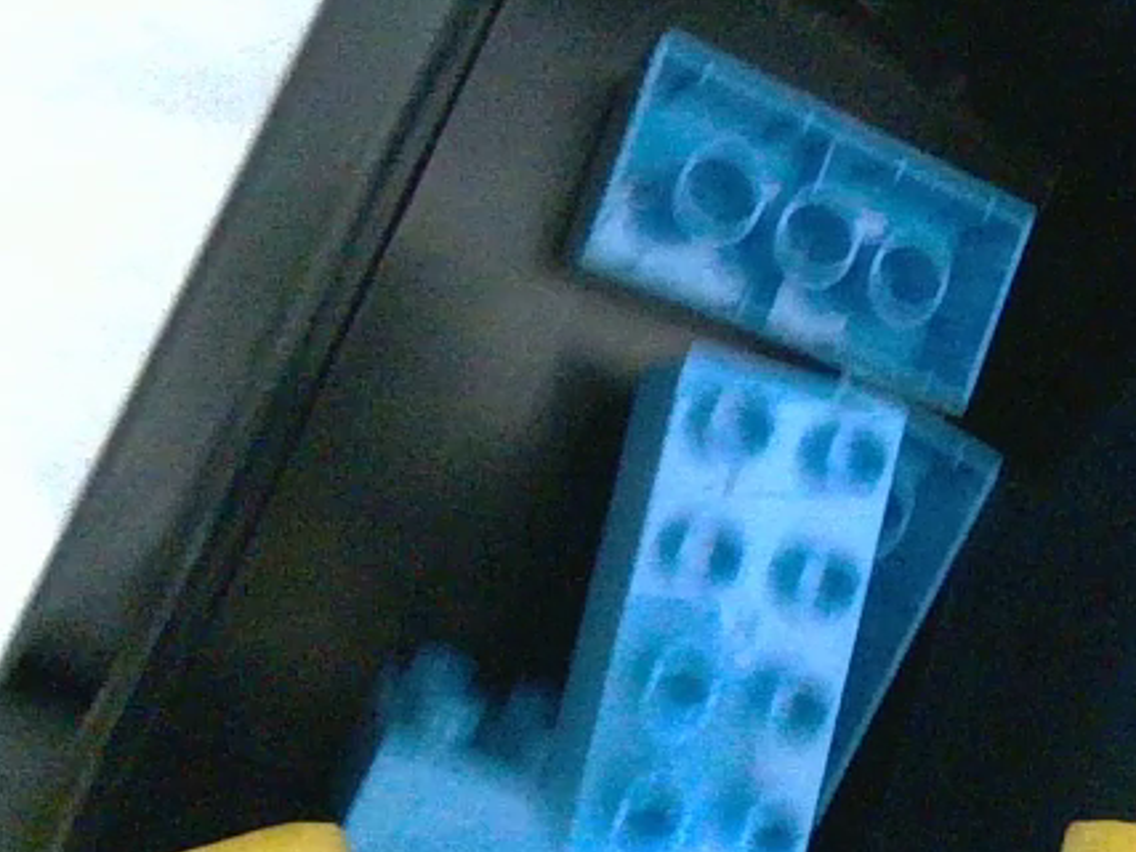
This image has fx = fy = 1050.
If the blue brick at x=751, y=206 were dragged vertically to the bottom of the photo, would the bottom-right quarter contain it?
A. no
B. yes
B.
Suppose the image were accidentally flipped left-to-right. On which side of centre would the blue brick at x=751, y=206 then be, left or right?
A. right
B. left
B.
